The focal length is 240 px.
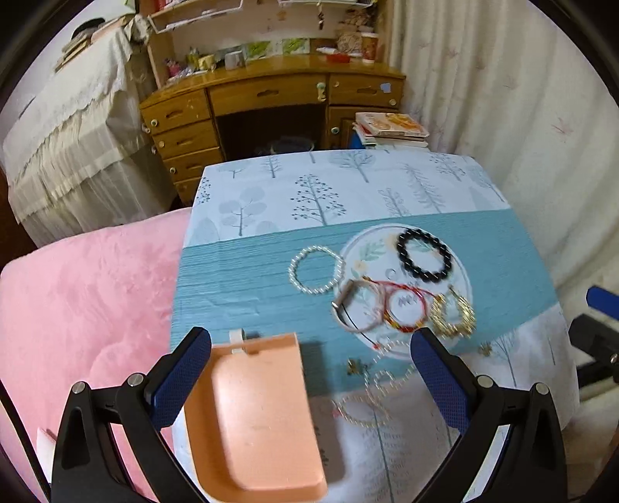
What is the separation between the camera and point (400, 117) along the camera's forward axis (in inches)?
30.93

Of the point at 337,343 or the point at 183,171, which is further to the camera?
the point at 183,171

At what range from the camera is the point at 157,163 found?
102.3 centimetres

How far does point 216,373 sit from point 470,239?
43.1 cm

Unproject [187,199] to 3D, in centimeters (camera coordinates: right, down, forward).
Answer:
(-68.7, -36.3, 120.2)

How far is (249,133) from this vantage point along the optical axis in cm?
107.5

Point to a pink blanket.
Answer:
(85, 309)

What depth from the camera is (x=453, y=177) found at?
0.43 meters

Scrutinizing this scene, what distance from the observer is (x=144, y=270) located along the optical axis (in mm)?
465

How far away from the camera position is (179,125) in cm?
82.9

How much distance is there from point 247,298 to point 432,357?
0.25 meters

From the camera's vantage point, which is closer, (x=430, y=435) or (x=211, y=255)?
(x=430, y=435)

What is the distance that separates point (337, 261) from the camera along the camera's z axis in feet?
1.05

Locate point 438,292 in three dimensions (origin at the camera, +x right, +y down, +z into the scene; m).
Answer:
(0.179, 0.041, 0.293)

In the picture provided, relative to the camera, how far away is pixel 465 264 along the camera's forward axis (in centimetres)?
31.4

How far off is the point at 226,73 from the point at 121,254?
34.49 inches

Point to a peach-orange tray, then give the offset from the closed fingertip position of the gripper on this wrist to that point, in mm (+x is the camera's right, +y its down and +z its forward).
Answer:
(255, 422), offset (-57, 140, 83)

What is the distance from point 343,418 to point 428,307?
175 millimetres

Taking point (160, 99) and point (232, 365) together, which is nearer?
point (232, 365)
